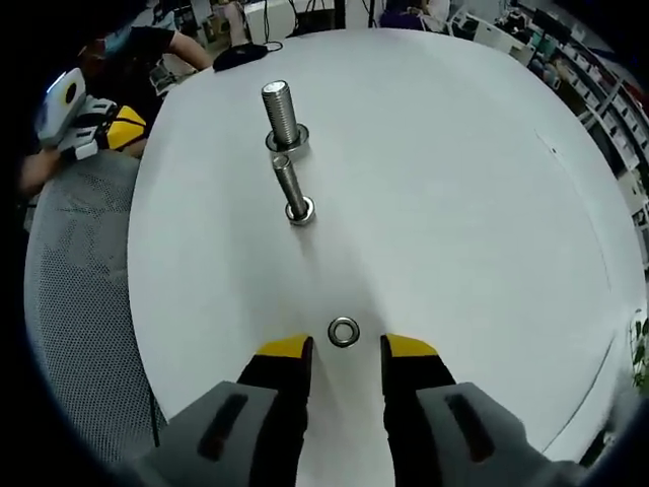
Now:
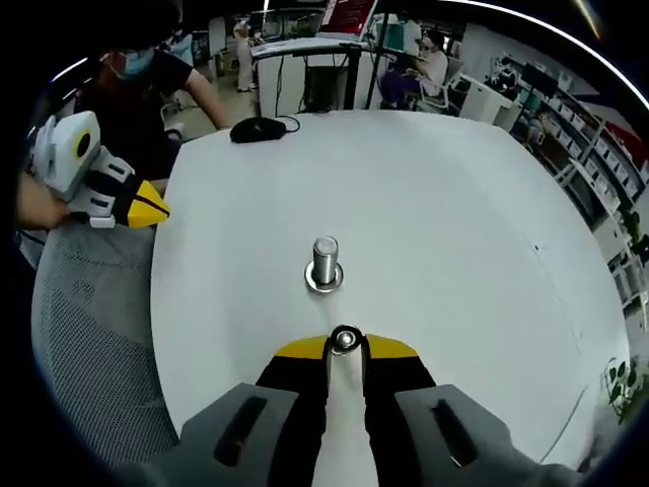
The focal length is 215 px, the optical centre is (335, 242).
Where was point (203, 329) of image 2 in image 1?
[168, 226]
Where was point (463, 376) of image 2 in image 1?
[485, 274]
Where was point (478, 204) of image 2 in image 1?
[481, 96]
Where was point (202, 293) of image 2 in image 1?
[172, 193]
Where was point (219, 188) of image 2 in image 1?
[199, 106]
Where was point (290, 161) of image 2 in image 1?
[269, 71]
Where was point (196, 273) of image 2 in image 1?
[169, 177]
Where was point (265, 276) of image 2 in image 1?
[231, 159]
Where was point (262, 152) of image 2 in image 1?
[242, 71]
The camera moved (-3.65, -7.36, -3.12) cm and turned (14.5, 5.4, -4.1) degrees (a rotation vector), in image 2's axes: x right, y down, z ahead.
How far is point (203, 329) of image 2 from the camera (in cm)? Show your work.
Match in image 1: (168, 226)
Lens distortion: too large to triangulate
Depth by eye: about 16.6 cm
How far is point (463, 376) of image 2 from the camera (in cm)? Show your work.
Match in image 1: (485, 274)
Lens distortion: too large to triangulate
Depth by eye: about 15.5 cm
